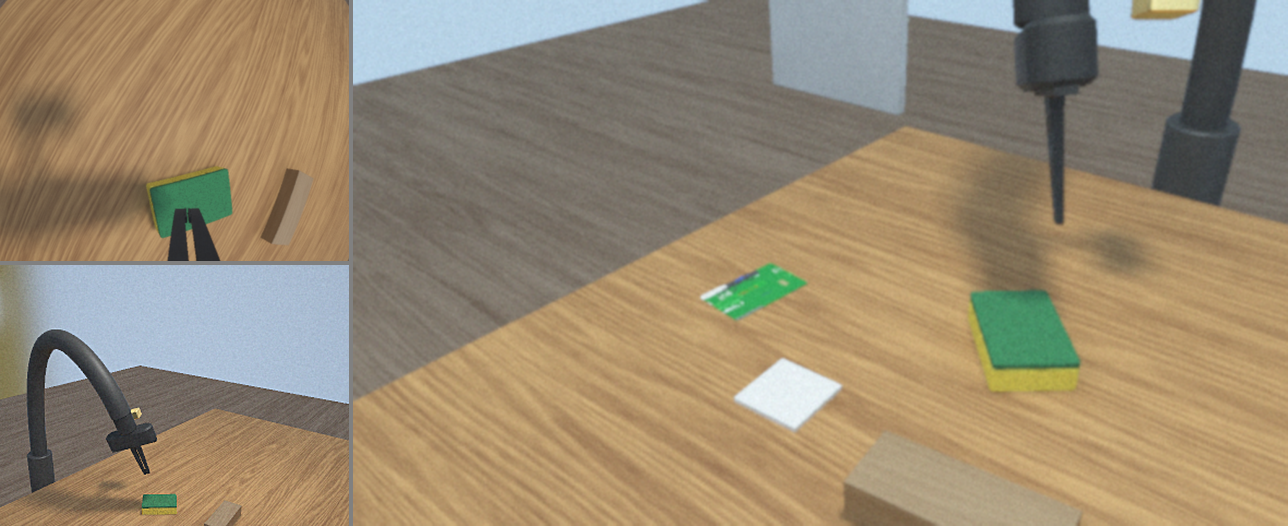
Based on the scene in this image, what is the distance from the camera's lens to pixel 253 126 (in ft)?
0.962

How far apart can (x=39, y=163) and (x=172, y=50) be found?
21.8 centimetres

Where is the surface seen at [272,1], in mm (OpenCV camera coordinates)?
(197, -262, 324)

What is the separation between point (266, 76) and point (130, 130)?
23.2 cm

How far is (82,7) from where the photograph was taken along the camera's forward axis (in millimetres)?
218

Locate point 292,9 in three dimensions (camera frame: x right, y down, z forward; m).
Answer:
(0.258, -0.266, 0.344)

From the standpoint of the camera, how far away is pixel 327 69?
375 mm

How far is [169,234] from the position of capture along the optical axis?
0.220 meters

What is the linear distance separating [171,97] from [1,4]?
5.109 ft

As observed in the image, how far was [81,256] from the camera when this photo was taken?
0.691 feet

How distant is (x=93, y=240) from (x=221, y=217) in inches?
6.53

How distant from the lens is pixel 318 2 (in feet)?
1.292

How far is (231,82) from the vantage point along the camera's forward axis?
282 millimetres

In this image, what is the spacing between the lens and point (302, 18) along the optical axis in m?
0.356

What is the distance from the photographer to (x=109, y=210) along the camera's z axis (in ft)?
0.741

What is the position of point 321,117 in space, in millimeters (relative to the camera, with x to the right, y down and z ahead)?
(313, -27, 357)

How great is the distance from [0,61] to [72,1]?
4.80 inches
